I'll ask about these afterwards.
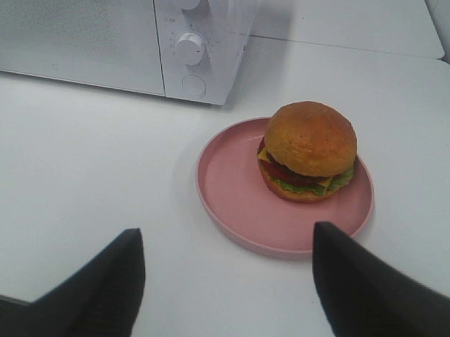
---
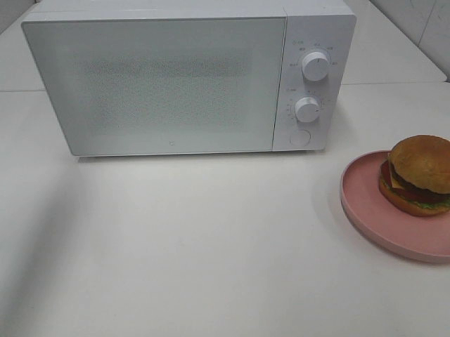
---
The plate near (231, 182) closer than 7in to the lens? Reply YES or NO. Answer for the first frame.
NO
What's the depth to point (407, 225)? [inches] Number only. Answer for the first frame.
16.8
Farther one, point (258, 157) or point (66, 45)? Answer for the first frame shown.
point (66, 45)
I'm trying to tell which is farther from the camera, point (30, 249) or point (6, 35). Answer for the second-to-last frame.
point (6, 35)
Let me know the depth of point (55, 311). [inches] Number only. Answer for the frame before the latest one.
2.8
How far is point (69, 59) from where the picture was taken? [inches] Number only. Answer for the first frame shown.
20.9
